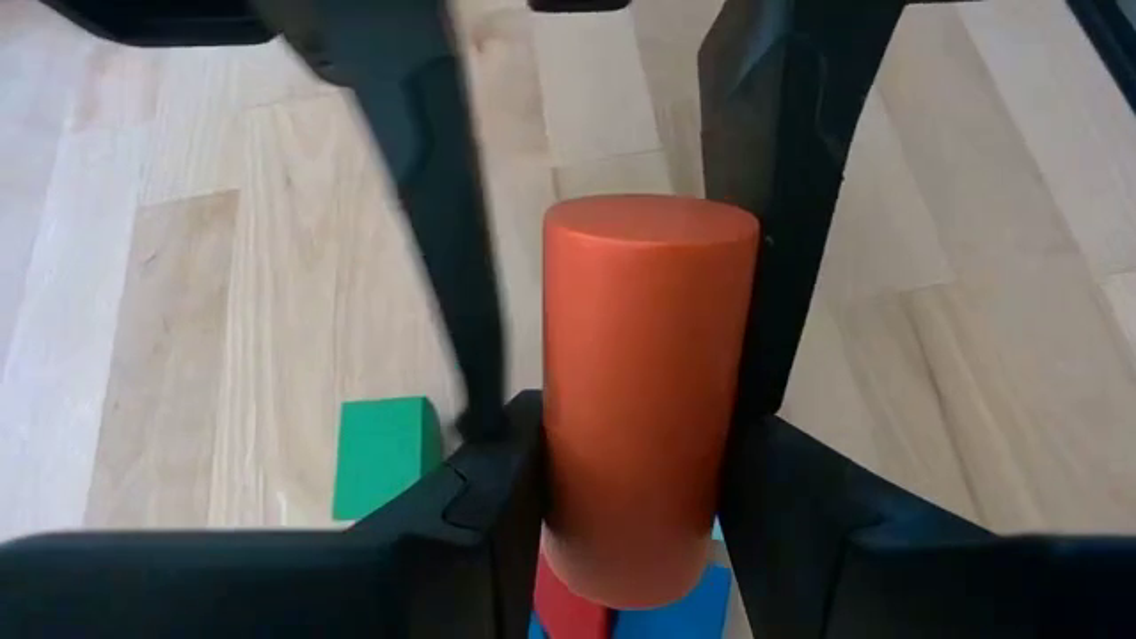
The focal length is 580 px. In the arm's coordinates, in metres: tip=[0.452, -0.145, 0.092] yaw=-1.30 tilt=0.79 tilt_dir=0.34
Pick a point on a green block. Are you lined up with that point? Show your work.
Green block: pixel (387, 426)
Where the gripper would land if lowered straight down: (626, 425)
Offset right in the image ≈ -0.075 m
Offset up in the image ≈ 0.020 m
Image right, in the arm's axes = (cos(yaw), sin(yaw)) = (cos(-1.30), sin(-1.30)) = (0.267, -0.964)
Image up, in the arm's axes = (-sin(yaw), cos(yaw)) = (0.964, 0.267)
Move = offset right * image right + offset up * image up = -0.075 * (0.267, -0.964) + 0.020 * (0.964, 0.267) = (-0.001, 0.078) m
Goal = tip + move = (0.452, -0.145) + (-0.001, 0.078) = (0.451, -0.067) m
Distance to move = sqrt((-0.001)^2 + 0.078^2) = 0.078 m
Lined up (within 0.02 m)? 0.078 >= 0.02, so no
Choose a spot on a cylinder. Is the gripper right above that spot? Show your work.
Cylinder: pixel (648, 254)
Where the gripper would land if lowered straight down: (626, 425)
Offset right in the image ≈ 0.003 m
Offset up in the image ≈ 0.006 m
Image right, in the arm's axes = (cos(yaw), sin(yaw)) = (cos(-1.30), sin(-1.30)) = (0.267, -0.964)
Image up, in the arm's axes = (-sin(yaw), cos(yaw)) = (0.964, 0.267)
Move = offset right * image right + offset up * image up = 0.003 * (0.267, -0.964) + 0.006 * (0.964, 0.267) = (0.007, -0.001) m
Goal = tip + move = (0.452, -0.145) + (0.007, -0.001) = (0.459, -0.146) m
Distance to move = sqrt(0.007^2 + (-0.001)^2) = 0.007 m
Lined up (within 0.02 m)? 0.007 < 0.02, so yes
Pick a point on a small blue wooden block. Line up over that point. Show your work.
Small blue wooden block: pixel (707, 600)
Where the gripper would land if lowered straight down: (626, 425)
Offset right in the image ≈ 0.022 m
Offset up in the image ≈ -0.031 m
Image right, in the arm's axes = (cos(yaw), sin(yaw)) = (cos(-1.30), sin(-1.30)) = (0.267, -0.964)
Image up, in the arm's axes = (-sin(yaw), cos(yaw)) = (0.964, 0.267)
Move = offset right * image right + offset up * image up = 0.022 * (0.267, -0.964) + (-0.031) * (0.964, 0.267) = (-0.024, -0.029) m
Goal = tip + move = (0.452, -0.145) + (-0.024, -0.029) = (0.428, -0.174) m
Distance to move = sqrt((-0.024)^2 + (-0.029)^2) = 0.038 m
Lined up before moving (within 0.02 m)? 0.038 >= 0.02, so no
